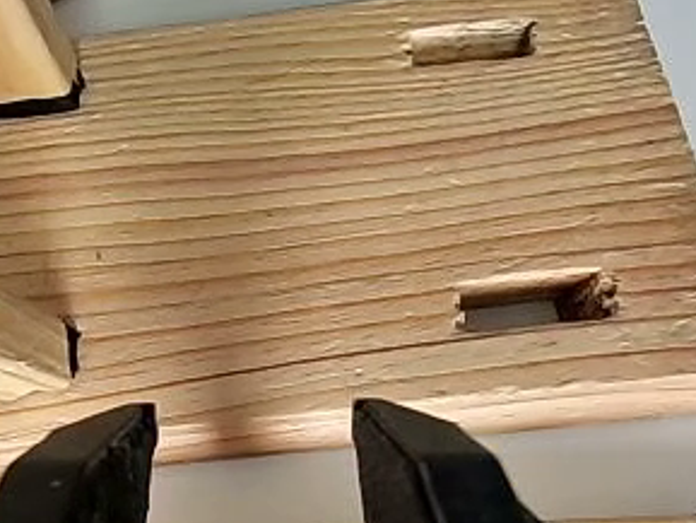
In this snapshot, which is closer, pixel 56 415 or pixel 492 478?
pixel 492 478

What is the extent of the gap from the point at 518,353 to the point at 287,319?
5.5 centimetres

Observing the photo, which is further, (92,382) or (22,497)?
(92,382)

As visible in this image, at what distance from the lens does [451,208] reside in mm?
197

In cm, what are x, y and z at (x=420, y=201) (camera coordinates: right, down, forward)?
(1.8, -1.5, 19.8)

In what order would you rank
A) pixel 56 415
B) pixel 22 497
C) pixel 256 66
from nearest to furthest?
1. pixel 22 497
2. pixel 56 415
3. pixel 256 66

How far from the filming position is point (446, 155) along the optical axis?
0.206 meters

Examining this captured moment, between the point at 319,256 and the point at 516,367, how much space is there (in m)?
0.055

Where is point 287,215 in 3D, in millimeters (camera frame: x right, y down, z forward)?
(-16, -12, 195)

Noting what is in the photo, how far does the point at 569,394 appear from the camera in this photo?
0.578ft

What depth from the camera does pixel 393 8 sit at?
0.756 feet

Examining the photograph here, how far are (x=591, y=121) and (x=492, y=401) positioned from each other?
8.2 cm

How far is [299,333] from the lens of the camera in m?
0.178

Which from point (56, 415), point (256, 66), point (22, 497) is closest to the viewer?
point (22, 497)

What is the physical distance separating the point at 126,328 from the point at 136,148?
0.055 meters

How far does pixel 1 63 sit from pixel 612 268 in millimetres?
167

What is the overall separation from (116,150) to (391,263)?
83 mm

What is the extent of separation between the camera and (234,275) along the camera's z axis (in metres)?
0.186

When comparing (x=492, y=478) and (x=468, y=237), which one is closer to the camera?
(x=492, y=478)

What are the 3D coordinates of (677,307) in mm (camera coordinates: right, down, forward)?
(76, 12, 186)

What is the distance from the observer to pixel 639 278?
0.189m

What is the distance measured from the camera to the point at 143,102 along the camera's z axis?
212 millimetres

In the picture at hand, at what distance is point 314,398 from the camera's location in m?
0.170
